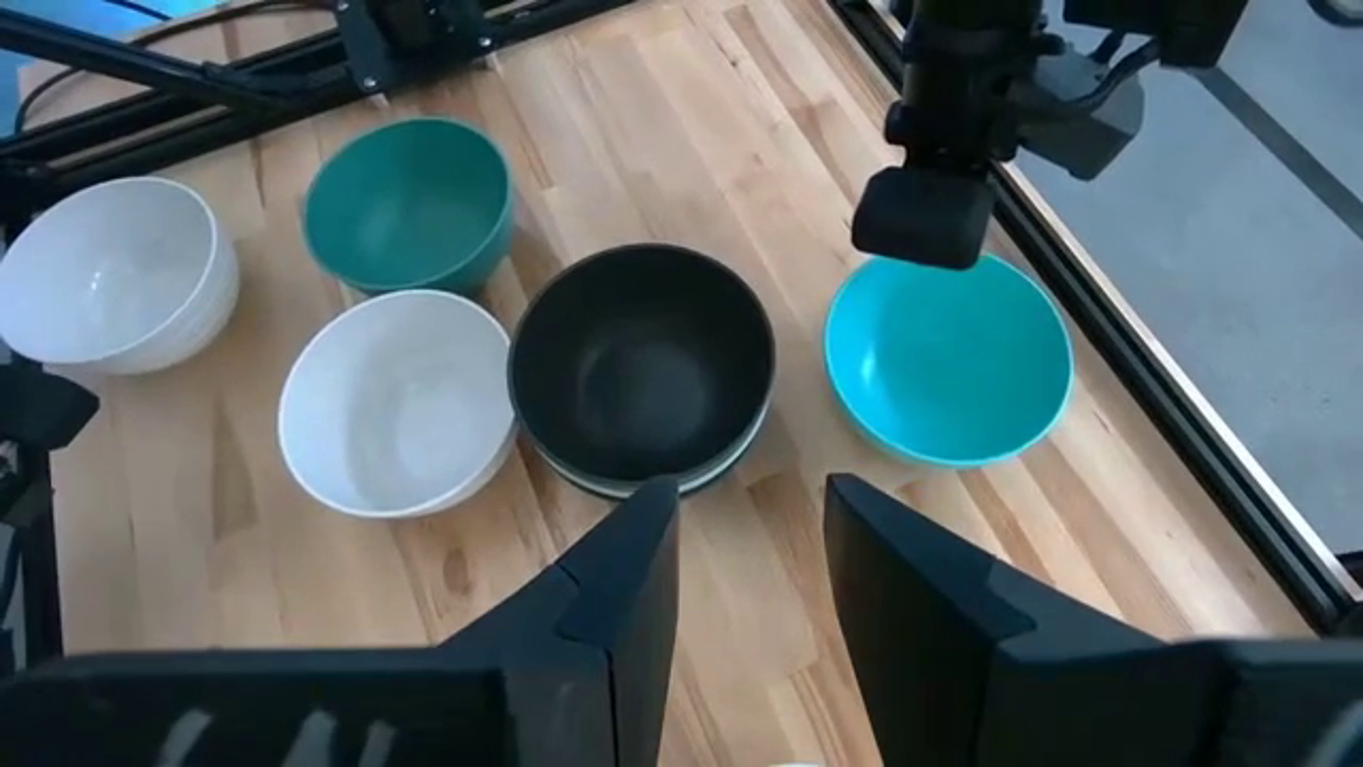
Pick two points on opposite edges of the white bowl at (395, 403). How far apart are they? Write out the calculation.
True size ≈ 14.7 cm
Opposite edges: (388, 294), (401, 517)
Size in the image = √((401 − 388)² + (517 − 294)²) = 223 px
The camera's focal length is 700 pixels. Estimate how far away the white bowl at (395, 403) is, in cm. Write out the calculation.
Depth = focal length × true size / size in the image = 700 × 14.7 / 223 = 46.1 cm
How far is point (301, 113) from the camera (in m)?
0.623
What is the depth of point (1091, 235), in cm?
155.0
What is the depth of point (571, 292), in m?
0.444
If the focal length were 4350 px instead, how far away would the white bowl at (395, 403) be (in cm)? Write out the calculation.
Depth = focal length × true size / size in the image = 4350 × 14.7 / 223 = 286.7 cm
